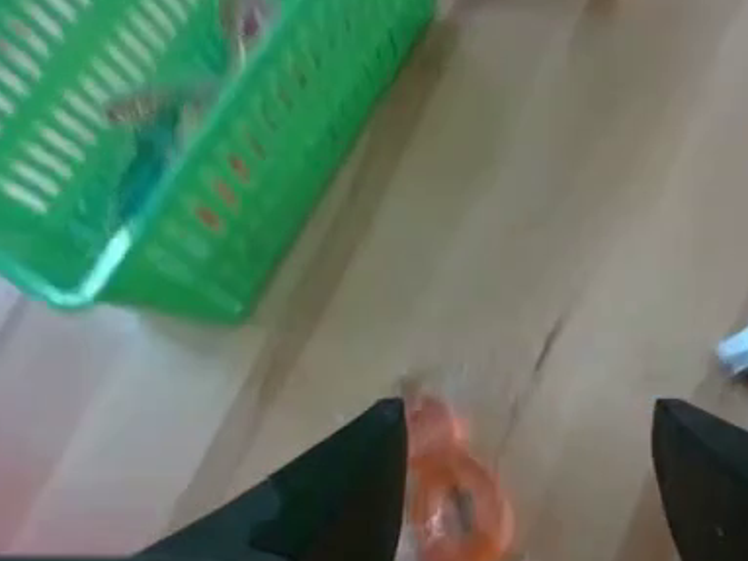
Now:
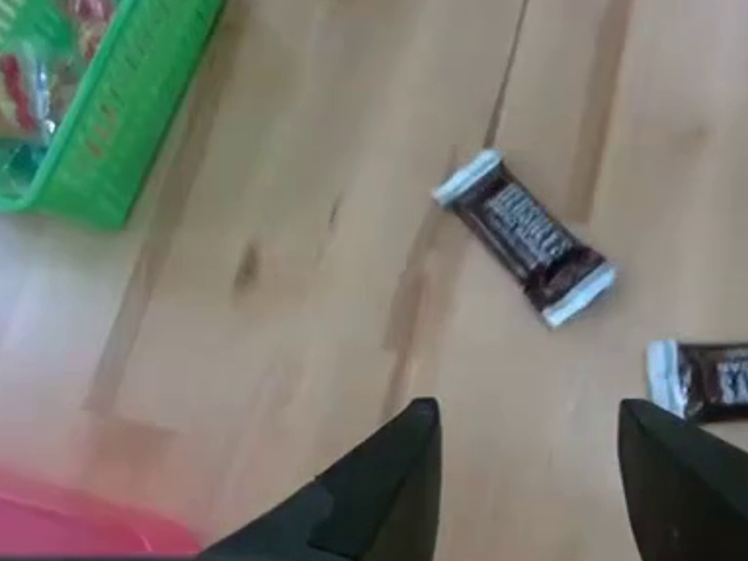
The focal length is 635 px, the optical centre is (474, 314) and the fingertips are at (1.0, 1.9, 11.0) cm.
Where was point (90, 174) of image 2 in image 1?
[199, 252]
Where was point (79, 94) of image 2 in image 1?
[198, 139]
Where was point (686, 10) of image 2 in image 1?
out of view
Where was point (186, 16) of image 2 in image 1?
[373, 38]
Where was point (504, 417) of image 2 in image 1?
out of view
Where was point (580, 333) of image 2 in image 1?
out of view
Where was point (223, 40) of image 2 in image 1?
[417, 76]
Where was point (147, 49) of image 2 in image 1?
[310, 78]
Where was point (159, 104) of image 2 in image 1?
[316, 156]
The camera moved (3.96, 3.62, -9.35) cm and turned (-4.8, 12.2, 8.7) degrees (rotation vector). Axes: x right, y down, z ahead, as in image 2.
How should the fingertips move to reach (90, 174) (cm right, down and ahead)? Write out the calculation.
Match in image 1: (199, 252)
Lens distortion: small
Without the rotation = (199, 252) rotated by (4.8, -12.2, -8.7) degrees = (4, 246)
Parallax in x = 4 - 90 = -86 px
Pixels from centre = 4 - 474 = -470 px
Depth = (focal length * move right - pixels from centre * move ahead) / parallax = (635 * 3.96 - (-470) * (-9.35)) / (-86) = (2514.6 - 4394.5) / (-86) = -1879.9 / (-86) = 21.9 cm
Right of the camera: about -13.4 cm
Down from the camera: about -4.9 cm
From the fingertips = (right, down, depth) - fingertips = (-13.4, -4.9, 21.9) - (1.0, 1.9, 11.0) = (-14.4, -6.8, 10.9) cm
Would closing now pinch that exact spot? no
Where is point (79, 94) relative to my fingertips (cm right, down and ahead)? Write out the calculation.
Match in image 1: (198, 139)
Lens distortion: small
Without the rotation = (198, 139) rotated by (4.8, -12.2, -8.7) degrees = (-26, 115)
Parallax in x = -26 - 79 = -105 px
Pixels from centre = -26 - 474 = -500 px
Depth = (focal length * move right - pixels from centre * move ahead) / parallax = (635 * 3.96 - (-500) * (-9.35)) / (-105) = (2514.6 - 4675) / (-105) = -2160.4 / (-105) = 20.6 cm
Right of the camera: about -13.0 cm
Down from the camera: about -7.3 cm
From the fingertips = (right, down, depth) - fingertips = (-13.0, -7.3, 20.6) - (1.0, 1.9, 11.0) = (-14.0, -9.2, 9.6) cm
Would closing now pinch that exact spot? no
